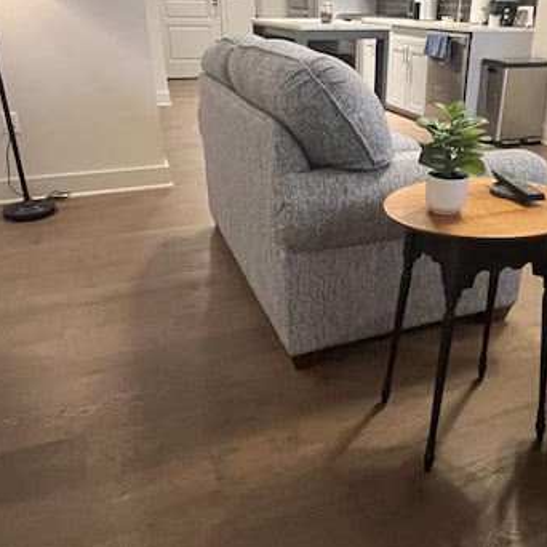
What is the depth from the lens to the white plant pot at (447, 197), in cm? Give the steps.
Opposite edges: (425, 194), (467, 194)
True size parallel to the image plane ≈ 9.8 cm
Size in the image = 467 - 425 = 42 px
Focal length ≈ 550 px
Depth = focal length * true size / size in the image = 550 * 9.8 / 42 = 128.3 cm
